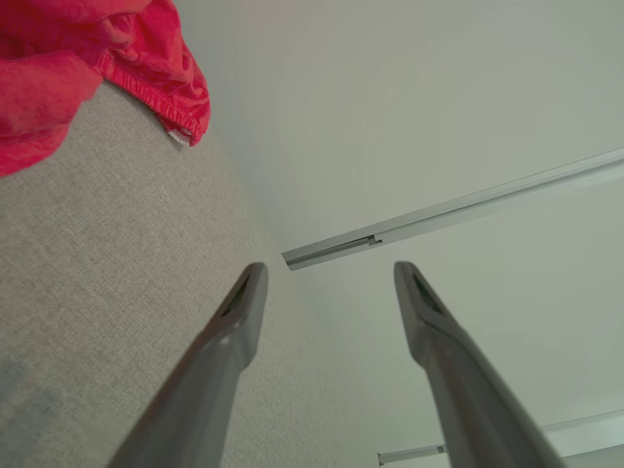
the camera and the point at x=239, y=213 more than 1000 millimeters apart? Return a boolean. False
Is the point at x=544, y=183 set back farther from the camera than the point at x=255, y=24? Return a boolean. True
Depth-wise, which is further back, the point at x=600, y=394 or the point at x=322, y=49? The point at x=600, y=394
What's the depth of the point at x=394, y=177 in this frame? 717 millimeters
